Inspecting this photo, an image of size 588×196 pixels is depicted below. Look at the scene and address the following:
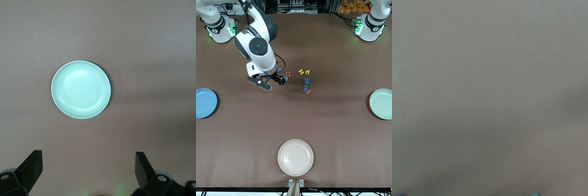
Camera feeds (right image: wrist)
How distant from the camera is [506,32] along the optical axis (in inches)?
11.21

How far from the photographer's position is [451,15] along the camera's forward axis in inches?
11.37

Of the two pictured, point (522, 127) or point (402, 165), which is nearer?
point (522, 127)

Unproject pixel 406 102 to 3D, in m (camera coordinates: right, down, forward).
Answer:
(-0.087, 0.006, 0.308)

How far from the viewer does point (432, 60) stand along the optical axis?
0.30m

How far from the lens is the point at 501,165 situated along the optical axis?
0.31 metres

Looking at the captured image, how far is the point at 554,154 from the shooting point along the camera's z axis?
0.986ft

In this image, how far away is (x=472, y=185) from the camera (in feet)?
1.04

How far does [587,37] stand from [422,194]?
25.2 cm

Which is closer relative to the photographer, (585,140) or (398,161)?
(585,140)

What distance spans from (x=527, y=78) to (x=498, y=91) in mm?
33

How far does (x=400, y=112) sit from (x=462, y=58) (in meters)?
0.09

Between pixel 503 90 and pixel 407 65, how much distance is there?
102 millimetres

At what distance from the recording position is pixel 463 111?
11.93 inches

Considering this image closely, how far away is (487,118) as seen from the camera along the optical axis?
0.30 m

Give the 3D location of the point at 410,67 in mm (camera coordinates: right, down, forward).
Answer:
(-82, -32, 302)

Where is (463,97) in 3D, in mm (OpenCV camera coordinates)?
(-28, -1, 301)

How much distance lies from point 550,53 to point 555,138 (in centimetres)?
9.2

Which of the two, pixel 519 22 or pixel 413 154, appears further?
pixel 413 154

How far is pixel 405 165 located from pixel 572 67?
8.38 inches

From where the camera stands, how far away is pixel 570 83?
285 mm
